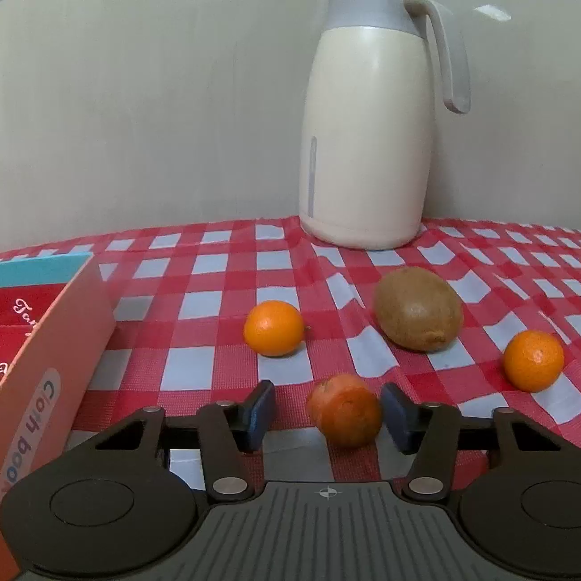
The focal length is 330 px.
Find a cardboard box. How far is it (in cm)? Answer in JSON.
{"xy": [71, 321], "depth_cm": 13.6}
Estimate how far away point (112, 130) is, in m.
0.296
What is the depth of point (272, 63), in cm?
29.7
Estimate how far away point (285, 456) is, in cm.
13.6
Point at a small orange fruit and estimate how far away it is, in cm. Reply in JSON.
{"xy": [533, 359], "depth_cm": 15.5}
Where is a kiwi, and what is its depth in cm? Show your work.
Location: (416, 307)
Opposite edges: (384, 276), (449, 342)
Size in the image = sqrt((449 - 384)^2 + (342 - 276)^2) = 93 px
True size ≈ 5.5 cm
Distance from the camera = focal length * true size / size in the image = 330 * 5.5 / 93 = 19.5 cm
